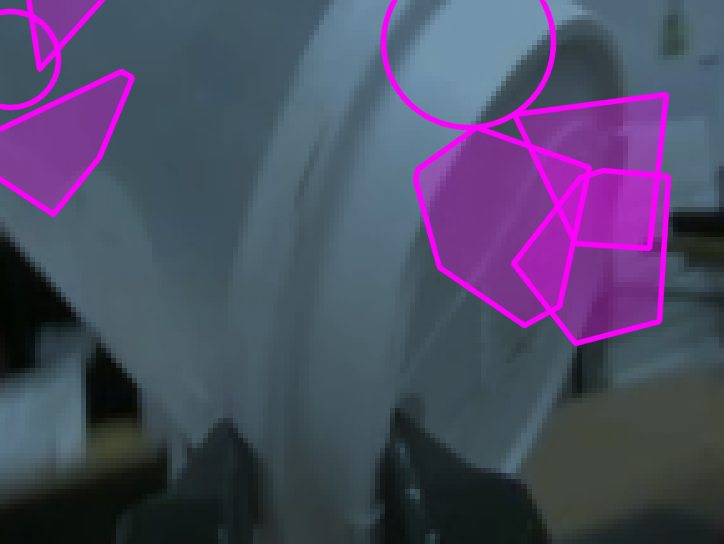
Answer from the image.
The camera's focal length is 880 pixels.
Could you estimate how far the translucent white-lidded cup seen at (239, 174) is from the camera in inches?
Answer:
5.3 in
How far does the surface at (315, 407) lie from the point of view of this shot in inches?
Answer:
4.9 in
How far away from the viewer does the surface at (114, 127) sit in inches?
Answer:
6.2 in
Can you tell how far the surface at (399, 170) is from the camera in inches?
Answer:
4.8 in
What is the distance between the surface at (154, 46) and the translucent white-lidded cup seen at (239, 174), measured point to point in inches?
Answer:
1.2 in
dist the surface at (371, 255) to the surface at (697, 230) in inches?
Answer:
74.2 in
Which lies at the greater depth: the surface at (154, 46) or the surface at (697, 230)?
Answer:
The surface at (697, 230)
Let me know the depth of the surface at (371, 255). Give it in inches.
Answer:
4.8 in
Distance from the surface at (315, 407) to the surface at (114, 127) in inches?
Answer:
2.4 in
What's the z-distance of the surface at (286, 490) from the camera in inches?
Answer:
5.0 in
